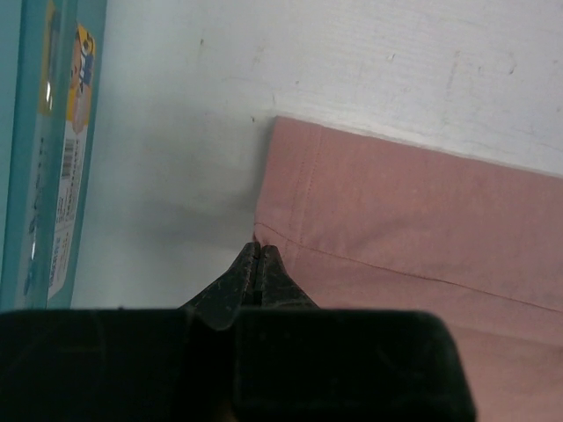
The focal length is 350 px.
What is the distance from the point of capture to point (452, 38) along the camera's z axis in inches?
7.30

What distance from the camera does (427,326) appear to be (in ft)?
0.112

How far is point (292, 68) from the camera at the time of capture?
0.187m

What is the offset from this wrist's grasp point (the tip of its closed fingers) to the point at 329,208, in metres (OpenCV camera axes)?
(0.037, -0.020, 0.050)

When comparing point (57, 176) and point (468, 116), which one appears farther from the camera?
point (468, 116)

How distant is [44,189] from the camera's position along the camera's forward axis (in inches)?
5.30

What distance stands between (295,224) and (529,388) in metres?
0.187

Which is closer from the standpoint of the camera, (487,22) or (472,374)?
(487,22)

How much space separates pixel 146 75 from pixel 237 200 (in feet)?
0.276

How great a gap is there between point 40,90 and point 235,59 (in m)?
0.100

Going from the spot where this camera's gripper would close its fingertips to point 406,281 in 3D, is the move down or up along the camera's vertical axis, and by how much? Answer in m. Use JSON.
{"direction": "down", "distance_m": 0.024}

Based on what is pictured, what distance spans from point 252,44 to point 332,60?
45 mm

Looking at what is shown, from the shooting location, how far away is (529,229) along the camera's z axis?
0.662 ft

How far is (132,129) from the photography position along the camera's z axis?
192mm

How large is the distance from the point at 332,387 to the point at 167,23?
0.664 feet

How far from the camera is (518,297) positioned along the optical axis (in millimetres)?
208

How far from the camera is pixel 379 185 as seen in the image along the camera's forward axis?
198 mm

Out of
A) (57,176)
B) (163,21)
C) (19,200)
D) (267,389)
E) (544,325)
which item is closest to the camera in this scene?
(267,389)

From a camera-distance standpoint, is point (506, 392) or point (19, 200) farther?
point (506, 392)

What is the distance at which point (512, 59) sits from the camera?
0.188m

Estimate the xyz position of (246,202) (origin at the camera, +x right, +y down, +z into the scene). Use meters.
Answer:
(-0.016, -0.007, 0.200)

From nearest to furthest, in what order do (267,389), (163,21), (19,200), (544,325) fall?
(267,389)
(19,200)
(163,21)
(544,325)

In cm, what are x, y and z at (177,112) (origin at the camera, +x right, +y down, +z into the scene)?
(-5.4, -5.6, 19.1)

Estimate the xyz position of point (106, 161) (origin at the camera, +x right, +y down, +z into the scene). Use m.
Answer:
(-0.096, -0.030, 0.195)

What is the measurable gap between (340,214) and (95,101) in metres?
0.146

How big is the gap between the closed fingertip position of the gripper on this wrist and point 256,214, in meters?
0.053

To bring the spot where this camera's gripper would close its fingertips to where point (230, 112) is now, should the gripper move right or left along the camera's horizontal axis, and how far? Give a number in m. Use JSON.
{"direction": "left", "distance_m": 0.019}
